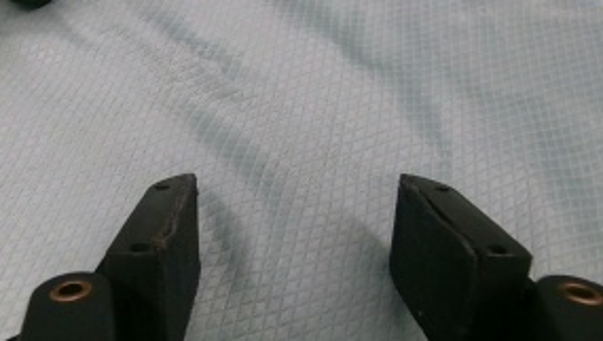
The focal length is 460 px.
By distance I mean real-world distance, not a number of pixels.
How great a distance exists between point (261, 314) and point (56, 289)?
5.0 centimetres

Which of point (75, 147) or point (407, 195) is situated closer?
point (407, 195)

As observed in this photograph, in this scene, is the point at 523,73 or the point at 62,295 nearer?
the point at 62,295

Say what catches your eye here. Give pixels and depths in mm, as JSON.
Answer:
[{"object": "pale blue-green cloth", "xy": [320, 79], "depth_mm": 142}]

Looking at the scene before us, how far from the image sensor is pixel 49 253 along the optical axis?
0.344 ft

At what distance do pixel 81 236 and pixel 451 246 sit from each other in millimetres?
85

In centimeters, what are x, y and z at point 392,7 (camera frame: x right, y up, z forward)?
(3.0, 5.5, 16.3)

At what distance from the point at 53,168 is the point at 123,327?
7.0 centimetres

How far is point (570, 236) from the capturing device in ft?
0.390

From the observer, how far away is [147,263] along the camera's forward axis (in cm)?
6.5

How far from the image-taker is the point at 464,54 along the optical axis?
0.152 m

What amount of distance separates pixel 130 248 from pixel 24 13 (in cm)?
12.6

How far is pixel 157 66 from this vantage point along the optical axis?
0.140m

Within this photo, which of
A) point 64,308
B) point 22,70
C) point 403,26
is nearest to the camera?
point 64,308

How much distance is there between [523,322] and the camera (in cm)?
6.8

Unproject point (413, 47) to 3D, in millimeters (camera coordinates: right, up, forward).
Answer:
(35, 39, 152)

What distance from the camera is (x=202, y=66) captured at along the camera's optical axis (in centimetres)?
14.1

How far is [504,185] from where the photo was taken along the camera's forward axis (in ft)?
0.413
